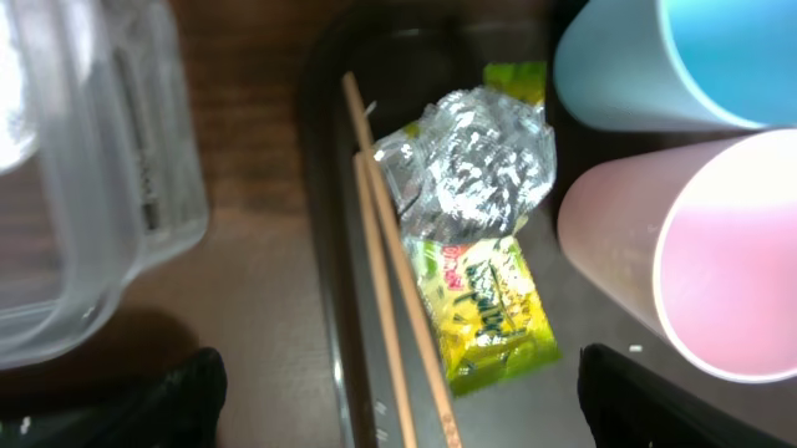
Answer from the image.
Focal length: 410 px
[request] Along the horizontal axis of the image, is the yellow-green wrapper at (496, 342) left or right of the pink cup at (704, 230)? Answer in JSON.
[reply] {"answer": "left"}
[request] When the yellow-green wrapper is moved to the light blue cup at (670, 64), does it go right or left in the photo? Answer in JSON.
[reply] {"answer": "right"}
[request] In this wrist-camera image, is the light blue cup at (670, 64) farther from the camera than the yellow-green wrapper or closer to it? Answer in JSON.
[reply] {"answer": "closer"}
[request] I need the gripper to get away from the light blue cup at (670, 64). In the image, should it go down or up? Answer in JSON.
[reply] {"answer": "down"}
